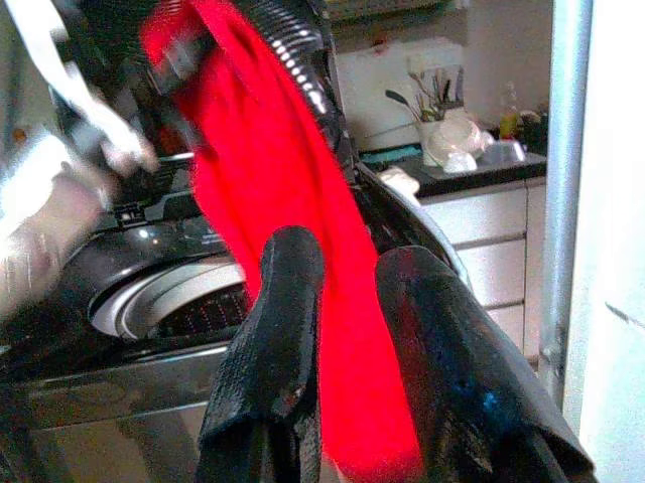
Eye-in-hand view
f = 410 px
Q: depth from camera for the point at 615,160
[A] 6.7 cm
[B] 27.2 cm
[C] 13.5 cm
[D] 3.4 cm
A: [B] 27.2 cm
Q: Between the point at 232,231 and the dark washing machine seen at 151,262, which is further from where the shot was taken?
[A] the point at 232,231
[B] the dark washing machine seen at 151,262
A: [B] the dark washing machine seen at 151,262
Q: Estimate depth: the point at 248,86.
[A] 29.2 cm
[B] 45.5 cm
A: [A] 29.2 cm
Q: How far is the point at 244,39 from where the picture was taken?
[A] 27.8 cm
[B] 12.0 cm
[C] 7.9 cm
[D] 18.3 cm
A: [A] 27.8 cm
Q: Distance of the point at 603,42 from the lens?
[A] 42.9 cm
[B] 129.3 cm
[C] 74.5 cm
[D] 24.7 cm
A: [D] 24.7 cm
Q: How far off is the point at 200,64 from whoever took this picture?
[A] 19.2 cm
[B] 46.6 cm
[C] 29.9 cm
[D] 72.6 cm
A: [C] 29.9 cm
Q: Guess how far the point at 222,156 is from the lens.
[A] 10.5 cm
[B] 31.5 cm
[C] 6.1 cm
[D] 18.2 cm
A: [B] 31.5 cm
